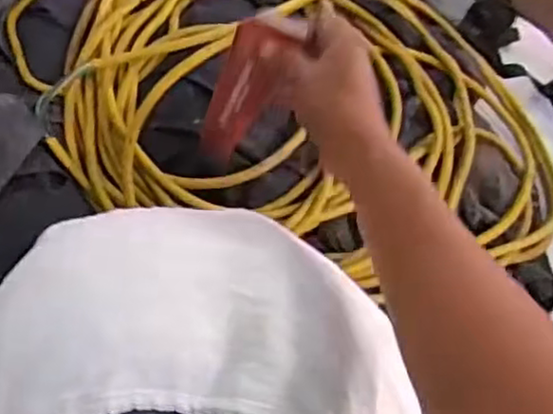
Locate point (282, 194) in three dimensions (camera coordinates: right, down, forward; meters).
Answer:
(0.004, -0.013, 0.779)

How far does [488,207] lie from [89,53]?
0.498m

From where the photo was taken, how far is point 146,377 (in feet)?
1.517

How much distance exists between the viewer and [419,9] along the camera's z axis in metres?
1.018

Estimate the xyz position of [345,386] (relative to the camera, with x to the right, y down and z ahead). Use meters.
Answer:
(0.048, 0.128, 0.501)

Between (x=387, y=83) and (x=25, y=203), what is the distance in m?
0.448

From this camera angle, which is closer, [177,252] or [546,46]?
[177,252]

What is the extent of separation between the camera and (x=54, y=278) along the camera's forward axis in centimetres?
50.7

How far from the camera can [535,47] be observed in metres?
1.273

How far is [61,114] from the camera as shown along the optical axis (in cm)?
71.8

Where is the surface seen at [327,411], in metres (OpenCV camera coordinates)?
(0.034, 0.143, 0.486)

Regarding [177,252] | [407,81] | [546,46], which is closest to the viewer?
[177,252]

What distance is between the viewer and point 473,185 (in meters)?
0.869

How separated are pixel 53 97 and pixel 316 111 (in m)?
0.321

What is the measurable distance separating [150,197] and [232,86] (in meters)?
0.163

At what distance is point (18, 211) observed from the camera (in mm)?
658

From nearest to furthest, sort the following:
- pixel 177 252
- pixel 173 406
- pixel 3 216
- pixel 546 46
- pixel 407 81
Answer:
pixel 173 406 → pixel 177 252 → pixel 3 216 → pixel 407 81 → pixel 546 46

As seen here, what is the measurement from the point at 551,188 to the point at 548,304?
0.600 ft

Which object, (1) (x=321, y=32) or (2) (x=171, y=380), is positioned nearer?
(2) (x=171, y=380)

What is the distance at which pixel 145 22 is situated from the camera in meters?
0.767

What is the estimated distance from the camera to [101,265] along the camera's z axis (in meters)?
0.503

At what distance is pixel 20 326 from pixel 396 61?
1.935 ft
